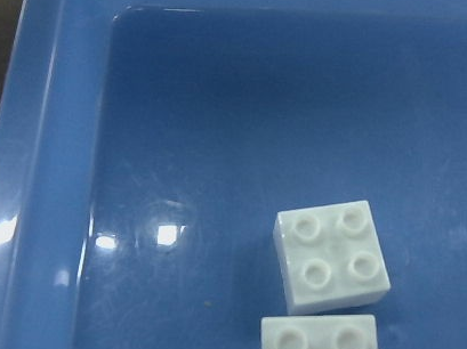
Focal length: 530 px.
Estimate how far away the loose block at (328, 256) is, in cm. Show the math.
True size ≈ 3.3 cm
Opposite edges: (280, 264), (381, 249)
Size in pixels = √((381 − 280)² + (264 − 249)²) = 102 px
Distance from the camera = focal length × true size ÷ size in pixels = 530 × 3.3 ÷ 102 = 17.1 cm
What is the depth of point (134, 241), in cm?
19.0
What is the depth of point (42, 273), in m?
0.169
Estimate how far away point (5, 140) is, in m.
0.170
